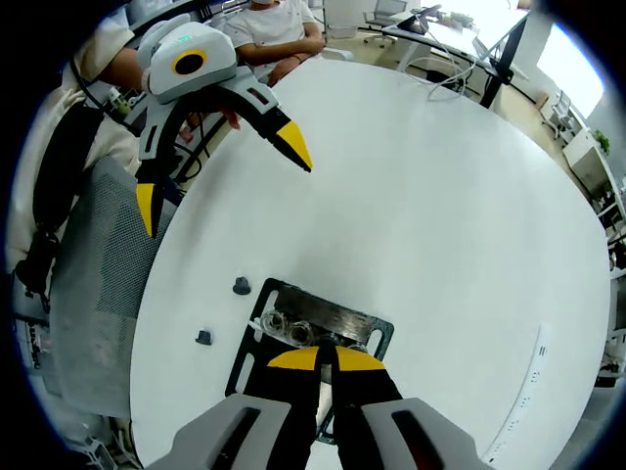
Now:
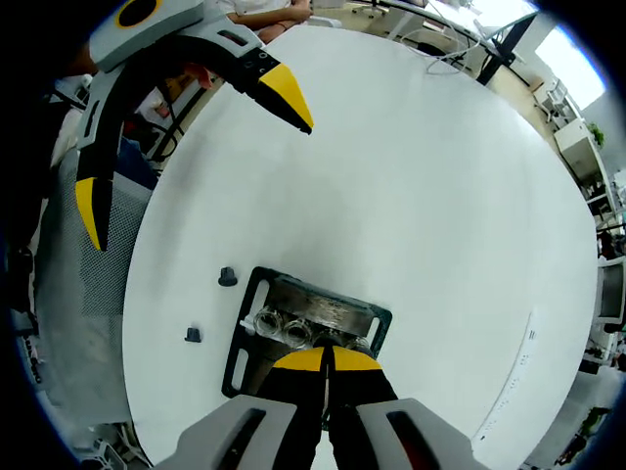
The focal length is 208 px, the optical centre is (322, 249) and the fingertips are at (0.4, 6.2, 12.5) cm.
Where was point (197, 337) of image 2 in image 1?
[208, 340]
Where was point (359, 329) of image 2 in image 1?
[359, 334]
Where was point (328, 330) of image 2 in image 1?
[329, 333]
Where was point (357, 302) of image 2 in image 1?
[360, 312]
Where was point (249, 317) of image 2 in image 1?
[258, 319]
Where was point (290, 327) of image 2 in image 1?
[294, 327]
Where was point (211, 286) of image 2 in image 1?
[226, 293]
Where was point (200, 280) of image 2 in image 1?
[215, 286]
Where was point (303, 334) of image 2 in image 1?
[305, 335]
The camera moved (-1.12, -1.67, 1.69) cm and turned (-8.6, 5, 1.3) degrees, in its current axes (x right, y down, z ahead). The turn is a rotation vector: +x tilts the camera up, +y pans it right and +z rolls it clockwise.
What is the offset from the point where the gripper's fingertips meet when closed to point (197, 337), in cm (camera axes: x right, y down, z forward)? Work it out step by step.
Match in image 1: (208, 340)
Lens distortion: large, but it has little effect on this depth
With the camera's turn undone = (208, 340) rotated by (8.6, -5, -1.3) degrees = (192, 311)
Shift in y = 311 - 337 = -26 px
Pixels from centre = 311 - 249 = 62 px
Depth = (focal length * move down - pixels from centre * move ahead) / shift = (208 * (-1.67) - 62 * 1.69) / (-26) = (-347.36 - 104.78) / (-26) = -452.14 / (-26) = 17.4 cm
Right of the camera: about -13.1 cm
Down from the camera: about 9.2 cm
From the fingertips = (right, down, depth) - fingertips = (-13.1, 9.2, 17.4) - (0.4, 6.2, 12.5) = (-13.5, 3.0, 4.9) cm
Between the fingers? no
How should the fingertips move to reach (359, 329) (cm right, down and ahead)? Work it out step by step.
Match in image 1: (359, 334)
Lens distortion: small
With the camera's turn undone = (359, 334) rotated by (8.6, -5, -1.3) degrees = (341, 298)
Shift in y = 298 - 329 = -31 px
Pixels from centre = 298 - 249 = 49 px
Depth = (focal length * move down - pixels from centre * move ahead) / shift = (208 * (-1.67) - 49 * 1.69) / (-31) = (-347.36 - 82.81) / (-31) = -430.17 / (-31) = 13.9 cm
Right of the camera: about 2.6 cm
Down from the camera: about 5.7 cm
From the fingertips = (right, down, depth) - fingertips = (2.6, 5.7, 13.9) - (0.4, 6.2, 12.5) = (2.2, -0.5, 1.4) cm
Between the fingers? maybe
